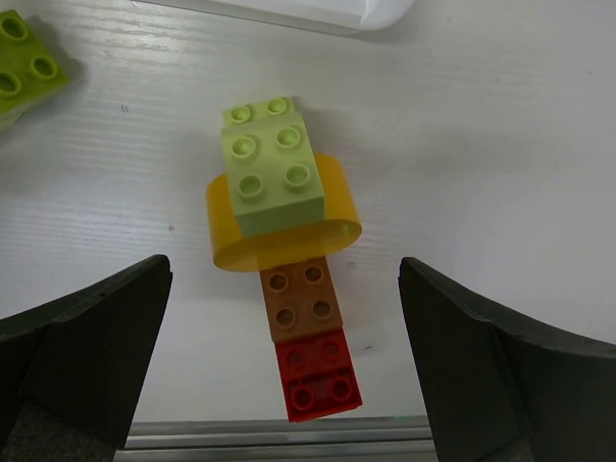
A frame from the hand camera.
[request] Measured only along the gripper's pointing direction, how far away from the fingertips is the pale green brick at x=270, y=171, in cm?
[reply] 1.9 cm.
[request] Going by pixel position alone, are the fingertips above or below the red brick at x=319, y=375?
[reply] Above.
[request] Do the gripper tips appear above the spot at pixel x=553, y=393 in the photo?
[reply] Yes.
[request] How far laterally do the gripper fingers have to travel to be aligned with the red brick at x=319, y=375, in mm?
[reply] Right: 15 mm.
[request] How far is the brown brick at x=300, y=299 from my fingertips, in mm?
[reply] 31 mm.
